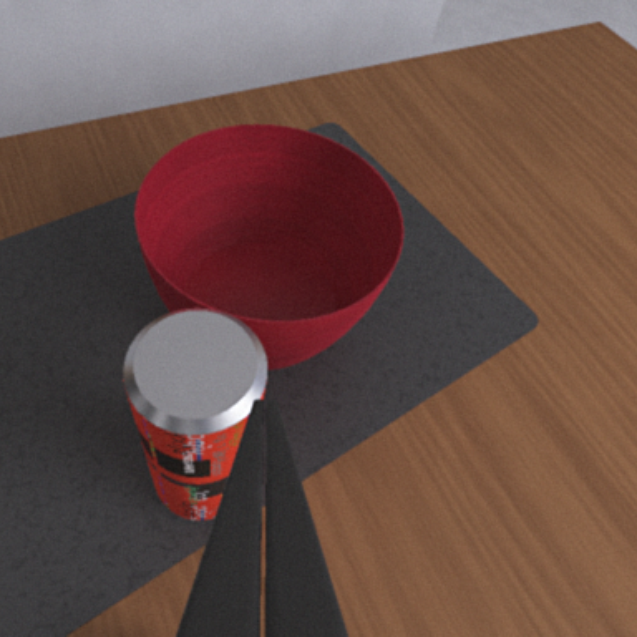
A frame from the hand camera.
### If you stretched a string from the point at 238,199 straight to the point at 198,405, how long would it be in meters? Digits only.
0.225

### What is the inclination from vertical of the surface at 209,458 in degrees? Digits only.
0

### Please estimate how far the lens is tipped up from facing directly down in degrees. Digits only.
35

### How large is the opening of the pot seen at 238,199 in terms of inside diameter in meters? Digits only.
0.148

